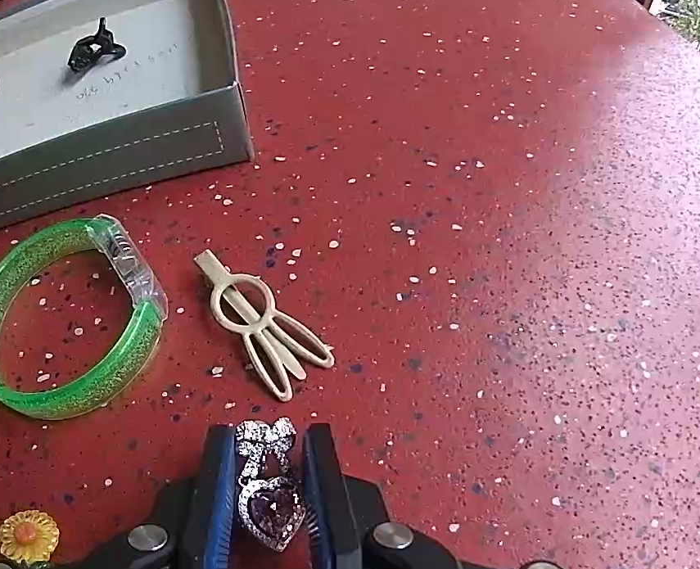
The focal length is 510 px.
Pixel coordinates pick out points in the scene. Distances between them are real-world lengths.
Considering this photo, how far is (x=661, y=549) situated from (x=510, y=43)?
0.823 ft

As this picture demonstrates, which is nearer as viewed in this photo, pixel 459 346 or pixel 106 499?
pixel 106 499

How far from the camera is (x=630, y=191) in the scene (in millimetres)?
188

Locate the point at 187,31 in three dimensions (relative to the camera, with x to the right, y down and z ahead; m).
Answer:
(-0.091, -0.153, 0.262)

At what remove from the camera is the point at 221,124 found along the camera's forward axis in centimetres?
17.8

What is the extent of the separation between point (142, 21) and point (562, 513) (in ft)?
1.13

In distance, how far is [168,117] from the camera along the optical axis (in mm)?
168

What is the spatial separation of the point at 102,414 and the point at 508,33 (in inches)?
11.11

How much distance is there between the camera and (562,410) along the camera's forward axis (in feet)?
0.45

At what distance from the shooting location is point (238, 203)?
0.604ft

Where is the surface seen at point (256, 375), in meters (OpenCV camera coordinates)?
(-0.027, 0.027, 0.145)

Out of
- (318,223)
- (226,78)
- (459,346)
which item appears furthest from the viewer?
(226,78)

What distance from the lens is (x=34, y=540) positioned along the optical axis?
107 mm

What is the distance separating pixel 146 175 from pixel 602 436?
0.617ft

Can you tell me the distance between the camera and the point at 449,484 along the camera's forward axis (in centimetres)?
12.7

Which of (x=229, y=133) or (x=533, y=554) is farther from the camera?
(x=229, y=133)

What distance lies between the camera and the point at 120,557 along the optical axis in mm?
61
